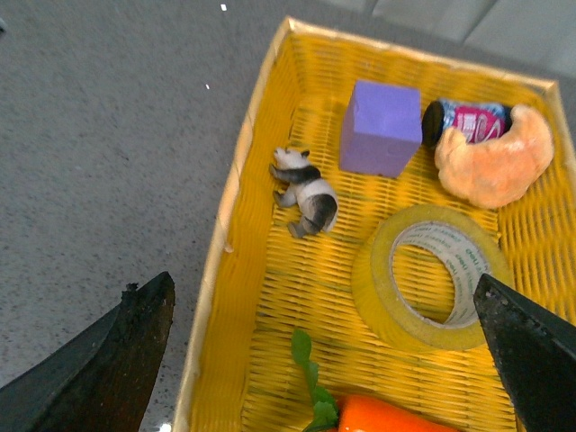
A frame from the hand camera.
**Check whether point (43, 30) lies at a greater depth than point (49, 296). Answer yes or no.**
yes

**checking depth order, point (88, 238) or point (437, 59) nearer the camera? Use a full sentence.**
From the camera's viewpoint, the closer of point (88, 238) and point (437, 59) is point (88, 238).

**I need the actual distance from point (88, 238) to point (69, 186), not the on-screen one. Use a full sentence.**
Point (88, 238) and point (69, 186) sit about 53 mm from each other.

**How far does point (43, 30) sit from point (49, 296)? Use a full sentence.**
Between point (49, 296) and point (43, 30), the distance is 292 mm.

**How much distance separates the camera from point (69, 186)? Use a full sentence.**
Point (69, 186) is at a depth of 309 mm.

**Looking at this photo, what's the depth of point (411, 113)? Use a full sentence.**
Point (411, 113) is at a depth of 301 mm.

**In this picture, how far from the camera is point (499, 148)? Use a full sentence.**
The z-distance from the camera to point (499, 148) is 305 mm.

